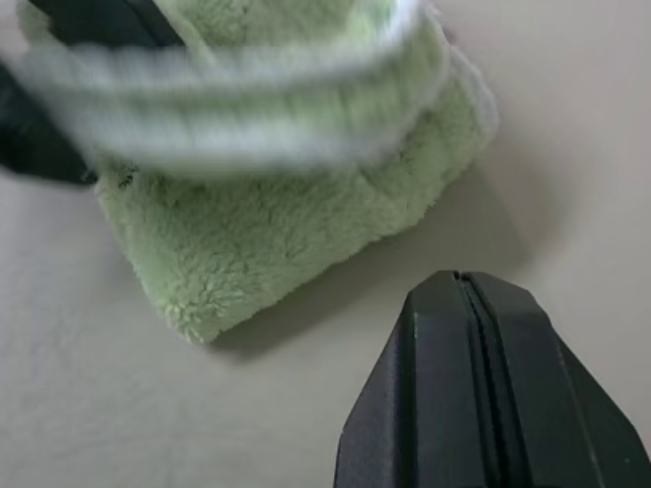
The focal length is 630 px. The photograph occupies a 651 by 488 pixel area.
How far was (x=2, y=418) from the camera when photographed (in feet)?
0.63

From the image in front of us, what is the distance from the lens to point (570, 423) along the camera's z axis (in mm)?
62

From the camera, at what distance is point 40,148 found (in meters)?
0.15

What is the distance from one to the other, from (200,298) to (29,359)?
2.57 inches

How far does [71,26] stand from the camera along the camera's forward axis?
19.7 centimetres

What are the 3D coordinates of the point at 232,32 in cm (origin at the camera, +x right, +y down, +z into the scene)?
(-2.9, -6.7, 20.0)

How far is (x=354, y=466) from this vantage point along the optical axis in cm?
6.4

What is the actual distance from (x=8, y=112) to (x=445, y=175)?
0.375 ft

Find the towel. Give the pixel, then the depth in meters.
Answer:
(274, 194), 0.178 meters

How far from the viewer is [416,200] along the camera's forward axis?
0.603ft

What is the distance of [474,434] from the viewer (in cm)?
6.0

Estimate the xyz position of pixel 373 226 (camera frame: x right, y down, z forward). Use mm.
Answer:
(14, -5, 180)

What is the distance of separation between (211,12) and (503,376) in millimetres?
171

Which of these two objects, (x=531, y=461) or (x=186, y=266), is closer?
(x=531, y=461)

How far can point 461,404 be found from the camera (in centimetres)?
6.2

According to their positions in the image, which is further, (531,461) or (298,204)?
(298,204)

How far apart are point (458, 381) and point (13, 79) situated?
0.13 metres
